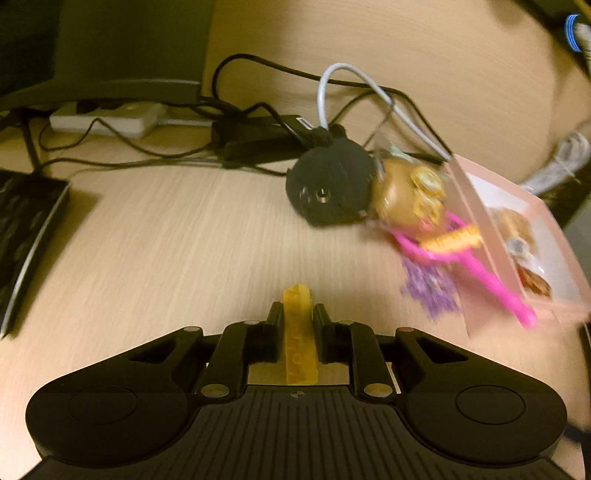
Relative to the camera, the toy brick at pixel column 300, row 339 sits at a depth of 131 mm.
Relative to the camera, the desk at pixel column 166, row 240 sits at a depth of 202 mm.
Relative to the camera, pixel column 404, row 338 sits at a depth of 83 mm.
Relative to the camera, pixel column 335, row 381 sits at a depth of 157 mm.
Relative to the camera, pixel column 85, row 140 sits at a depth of 260 mm.
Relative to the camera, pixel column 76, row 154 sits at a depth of 241 mm.
